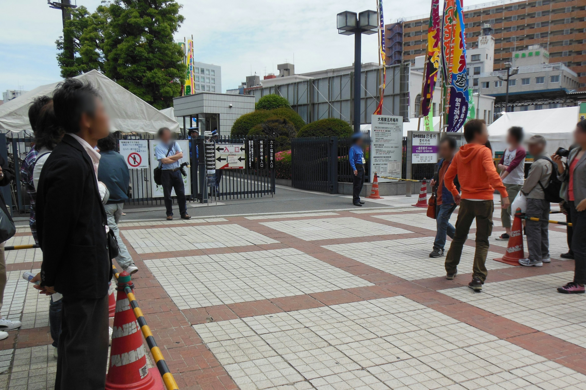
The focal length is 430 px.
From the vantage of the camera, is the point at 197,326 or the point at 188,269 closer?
the point at 197,326

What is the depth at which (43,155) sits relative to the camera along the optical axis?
302 cm

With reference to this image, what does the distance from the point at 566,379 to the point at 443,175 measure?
3762mm

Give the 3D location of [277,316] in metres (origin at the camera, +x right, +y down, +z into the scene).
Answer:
(-0.16, 1.22, 4.25)

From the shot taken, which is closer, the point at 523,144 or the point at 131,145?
the point at 523,144

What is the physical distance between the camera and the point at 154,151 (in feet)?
37.3

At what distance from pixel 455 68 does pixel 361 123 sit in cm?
1310

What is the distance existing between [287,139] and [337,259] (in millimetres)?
15709

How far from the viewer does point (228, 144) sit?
1262cm

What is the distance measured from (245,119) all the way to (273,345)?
816 inches

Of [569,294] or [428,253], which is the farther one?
[428,253]

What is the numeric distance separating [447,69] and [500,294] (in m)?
12.2

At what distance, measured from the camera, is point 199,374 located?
3.13m

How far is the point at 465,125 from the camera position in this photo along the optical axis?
5363mm

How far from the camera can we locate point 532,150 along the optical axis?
6.28 metres

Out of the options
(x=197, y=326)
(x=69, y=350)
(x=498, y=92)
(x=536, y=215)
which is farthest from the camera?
(x=498, y=92)

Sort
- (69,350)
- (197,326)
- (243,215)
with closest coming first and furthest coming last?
1. (69,350)
2. (197,326)
3. (243,215)

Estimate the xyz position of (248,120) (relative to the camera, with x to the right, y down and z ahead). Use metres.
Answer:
(-2.47, -4.09, 23.38)

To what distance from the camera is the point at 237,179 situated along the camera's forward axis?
13.6m

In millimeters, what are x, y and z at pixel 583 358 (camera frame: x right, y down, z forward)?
(2377, 1341, 3479)

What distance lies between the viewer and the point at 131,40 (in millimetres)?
22875

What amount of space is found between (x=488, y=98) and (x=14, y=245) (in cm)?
5184

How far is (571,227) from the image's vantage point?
6137mm
